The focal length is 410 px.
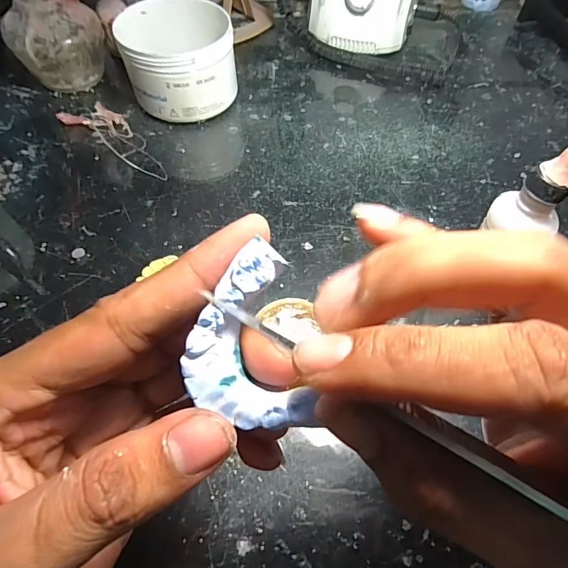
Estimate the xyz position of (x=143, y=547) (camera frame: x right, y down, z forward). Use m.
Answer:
(-0.068, 0.129, 0.203)

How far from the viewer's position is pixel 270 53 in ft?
1.41

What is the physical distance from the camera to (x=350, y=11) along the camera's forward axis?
15.68 inches

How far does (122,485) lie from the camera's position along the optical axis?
0.10 m

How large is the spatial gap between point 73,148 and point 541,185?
0.34 m

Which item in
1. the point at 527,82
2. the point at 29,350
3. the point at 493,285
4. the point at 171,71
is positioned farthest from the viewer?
the point at 527,82

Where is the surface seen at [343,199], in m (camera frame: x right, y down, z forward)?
(0.048, -0.067, 0.326)

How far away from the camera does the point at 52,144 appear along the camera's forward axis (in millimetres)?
354

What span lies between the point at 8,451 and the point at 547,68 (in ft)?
1.79

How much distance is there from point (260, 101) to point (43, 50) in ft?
0.58

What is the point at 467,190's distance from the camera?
332 millimetres

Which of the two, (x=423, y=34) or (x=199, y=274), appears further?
(x=423, y=34)

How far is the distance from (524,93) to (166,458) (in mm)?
465

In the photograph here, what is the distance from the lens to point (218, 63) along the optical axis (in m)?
0.34

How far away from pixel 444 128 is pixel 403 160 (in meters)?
0.06

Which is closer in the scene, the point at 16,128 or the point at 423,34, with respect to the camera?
the point at 16,128

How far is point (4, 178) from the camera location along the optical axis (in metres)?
0.33

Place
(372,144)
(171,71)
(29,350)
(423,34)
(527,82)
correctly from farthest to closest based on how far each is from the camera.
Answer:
(423,34), (527,82), (372,144), (171,71), (29,350)

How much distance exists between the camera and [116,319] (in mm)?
114

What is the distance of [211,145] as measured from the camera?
0.36 metres

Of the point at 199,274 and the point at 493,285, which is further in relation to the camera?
the point at 199,274

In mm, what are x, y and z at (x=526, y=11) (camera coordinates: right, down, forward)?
(281, -315, 462)

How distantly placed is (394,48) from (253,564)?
0.46m
